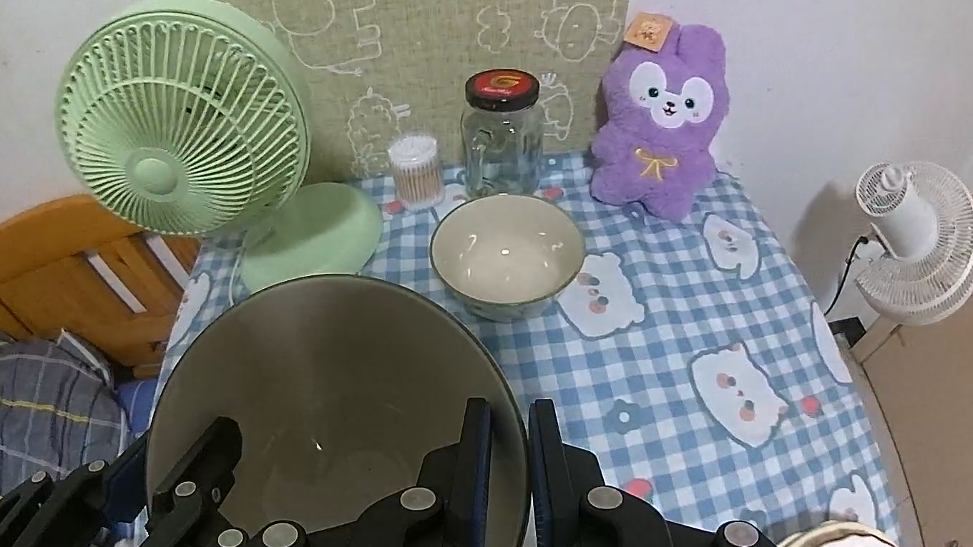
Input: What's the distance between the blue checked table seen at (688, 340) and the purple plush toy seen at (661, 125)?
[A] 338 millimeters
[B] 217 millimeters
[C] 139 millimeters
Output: B
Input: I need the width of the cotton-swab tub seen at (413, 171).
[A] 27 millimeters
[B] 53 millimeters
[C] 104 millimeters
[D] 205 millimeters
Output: B
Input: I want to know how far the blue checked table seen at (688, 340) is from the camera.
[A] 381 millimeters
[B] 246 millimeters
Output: A
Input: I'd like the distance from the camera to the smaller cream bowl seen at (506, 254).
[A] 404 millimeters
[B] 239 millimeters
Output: A
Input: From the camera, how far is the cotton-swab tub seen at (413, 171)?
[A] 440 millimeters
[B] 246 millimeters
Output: A
